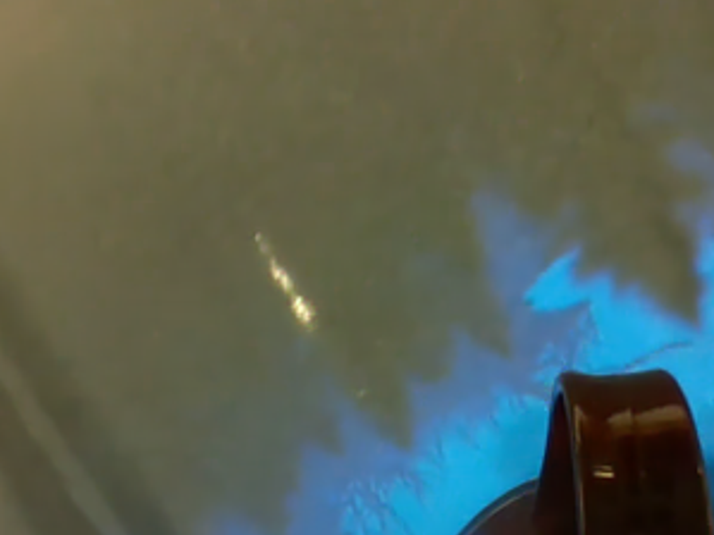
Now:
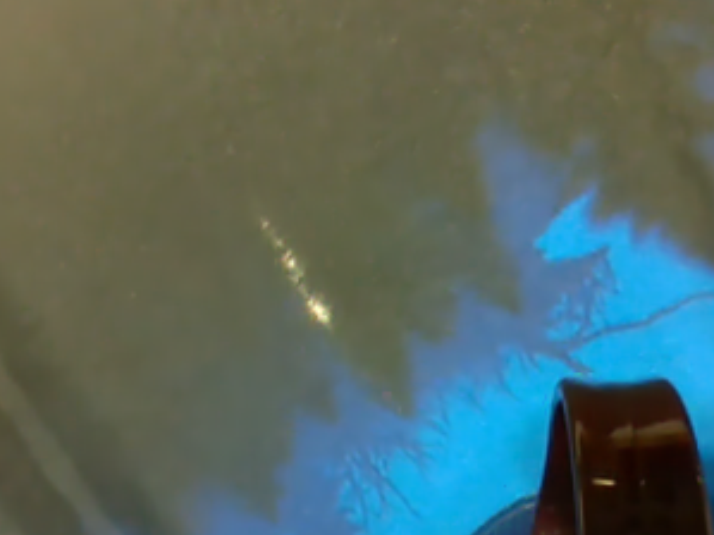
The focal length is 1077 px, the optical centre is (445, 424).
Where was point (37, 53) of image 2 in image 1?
[78, 116]
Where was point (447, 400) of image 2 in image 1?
[443, 435]
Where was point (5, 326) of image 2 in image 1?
[42, 360]
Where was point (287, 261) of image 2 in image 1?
[297, 307]
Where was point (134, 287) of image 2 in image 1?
[160, 328]
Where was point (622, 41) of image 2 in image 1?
[606, 116]
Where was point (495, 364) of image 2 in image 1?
[487, 403]
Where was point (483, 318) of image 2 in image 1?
[477, 362]
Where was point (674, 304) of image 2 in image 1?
[650, 352]
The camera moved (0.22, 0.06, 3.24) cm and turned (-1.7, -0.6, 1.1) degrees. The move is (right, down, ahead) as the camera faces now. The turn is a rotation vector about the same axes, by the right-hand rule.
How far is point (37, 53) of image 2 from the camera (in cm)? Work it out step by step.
Same point in image 1: (78, 116)
Lens distortion: small
Corrected for the turn = (78, 116) rotated by (1.7, 0.6, -1.1) degrees = (81, 89)
Parallax in x = 81 - 37 = 44 px
Pixels from centre = 81 - 445 = -364 px
Depth = (focal length * move right - pixels from centre * move ahead) / parallax = (1077 * 0.22 - (-364) * 3.24) / 44 = (236.94 - (-1179.36)) / 44 = 1416.3 / 44 = 32.2 cm
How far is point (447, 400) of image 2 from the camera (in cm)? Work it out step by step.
Same point in image 1: (443, 435)
Lens distortion: small
Corrected for the turn = (443, 435) rotated by (1.7, 0.6, -1.1) degrees = (454, 403)
Parallax in x = 454 - 447 = 7 px, too small to triangulate
Depth by eye ~ 33.6 cm
